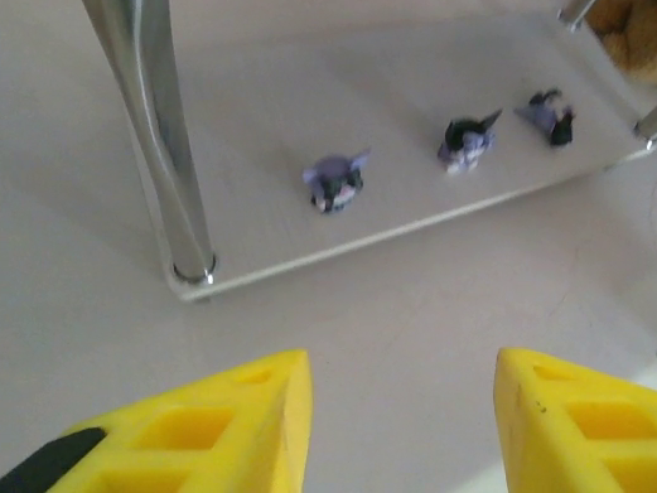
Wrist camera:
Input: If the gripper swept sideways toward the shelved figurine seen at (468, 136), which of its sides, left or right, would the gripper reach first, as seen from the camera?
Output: Left.
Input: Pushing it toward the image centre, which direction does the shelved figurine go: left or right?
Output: Left.
